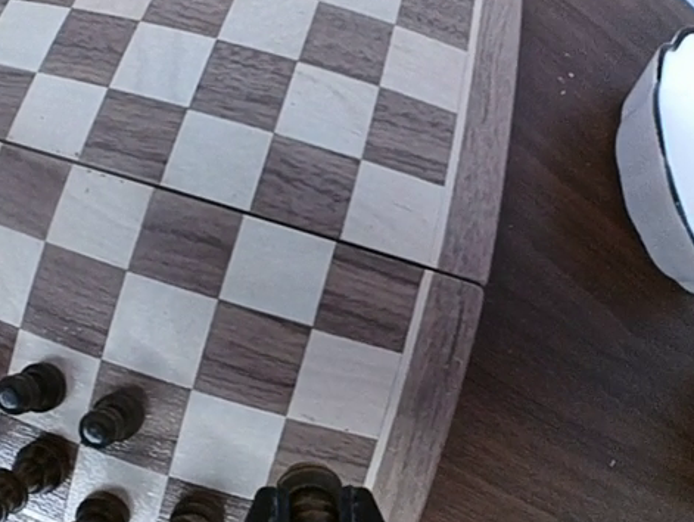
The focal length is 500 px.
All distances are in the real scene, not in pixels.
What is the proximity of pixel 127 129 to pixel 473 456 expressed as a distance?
179mm

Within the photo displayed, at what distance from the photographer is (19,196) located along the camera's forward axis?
0.141 meters

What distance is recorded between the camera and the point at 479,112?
179 mm

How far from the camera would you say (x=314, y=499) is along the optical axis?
0.085m

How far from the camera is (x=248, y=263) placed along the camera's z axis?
0.507 ft

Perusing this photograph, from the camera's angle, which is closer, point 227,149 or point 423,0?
point 227,149

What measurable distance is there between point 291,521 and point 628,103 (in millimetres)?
235

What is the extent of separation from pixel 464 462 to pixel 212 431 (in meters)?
0.102

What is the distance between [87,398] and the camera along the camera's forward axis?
13.9cm

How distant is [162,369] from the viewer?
14.5cm

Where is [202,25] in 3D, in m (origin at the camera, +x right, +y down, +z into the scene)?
(-0.051, -0.085, 0.162)

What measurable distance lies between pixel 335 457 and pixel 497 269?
100mm

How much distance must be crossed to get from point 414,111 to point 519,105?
7.0 centimetres

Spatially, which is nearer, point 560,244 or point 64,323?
point 64,323

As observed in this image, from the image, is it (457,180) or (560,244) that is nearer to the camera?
(457,180)

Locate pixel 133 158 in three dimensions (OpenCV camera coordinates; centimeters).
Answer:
(-7.0, -3.4, 15.1)

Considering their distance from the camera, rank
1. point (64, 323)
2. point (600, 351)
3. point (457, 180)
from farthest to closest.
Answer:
point (600, 351)
point (457, 180)
point (64, 323)

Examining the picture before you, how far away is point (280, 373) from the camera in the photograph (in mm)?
152

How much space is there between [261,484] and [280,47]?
0.488ft

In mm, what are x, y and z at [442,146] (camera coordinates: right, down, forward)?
(35, -41, 174)

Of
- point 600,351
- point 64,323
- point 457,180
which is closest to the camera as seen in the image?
point 64,323

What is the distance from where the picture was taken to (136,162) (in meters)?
0.151

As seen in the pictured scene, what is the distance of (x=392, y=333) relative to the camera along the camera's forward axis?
0.161 meters
